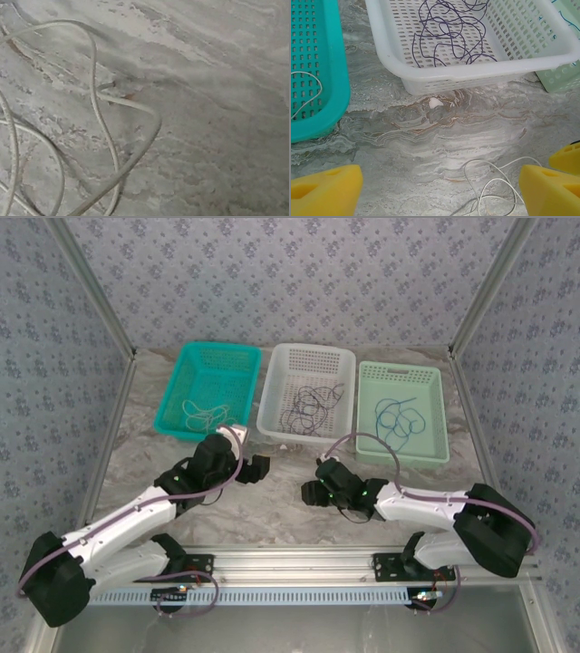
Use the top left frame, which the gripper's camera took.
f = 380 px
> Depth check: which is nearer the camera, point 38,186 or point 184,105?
point 184,105
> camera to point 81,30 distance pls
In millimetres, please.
151
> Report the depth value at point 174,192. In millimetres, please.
128
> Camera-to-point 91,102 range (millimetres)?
146
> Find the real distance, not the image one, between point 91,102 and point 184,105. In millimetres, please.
38
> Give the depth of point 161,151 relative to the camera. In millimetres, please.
131
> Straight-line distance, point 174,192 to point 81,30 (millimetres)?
72
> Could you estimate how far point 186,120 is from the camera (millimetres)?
128
